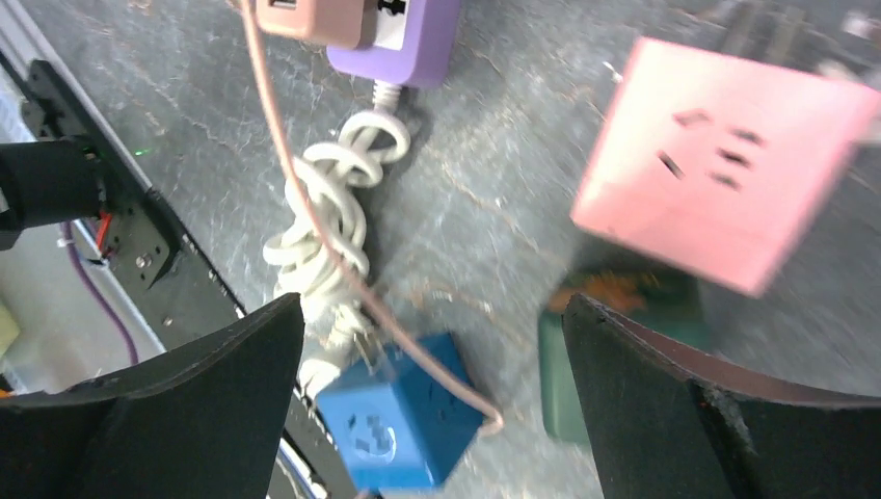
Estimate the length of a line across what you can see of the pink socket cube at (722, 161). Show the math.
Actual span ≈ 5.8 cm
Opposite edges: (680, 267), (762, 63)
Span in the image = √((762 - 680)² + (267 - 63)²) = 220 px
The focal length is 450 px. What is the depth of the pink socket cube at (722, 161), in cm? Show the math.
Depth = focal length · actual span / span in the image = 450 · 5.8 / 220 = 11.9 cm
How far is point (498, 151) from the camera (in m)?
0.21
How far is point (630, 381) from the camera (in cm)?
9.7
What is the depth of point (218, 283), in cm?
34.4
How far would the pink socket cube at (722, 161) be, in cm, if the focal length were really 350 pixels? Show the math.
Depth = focal length · actual span / span in the image = 350 · 5.8 / 220 = 9.2 cm
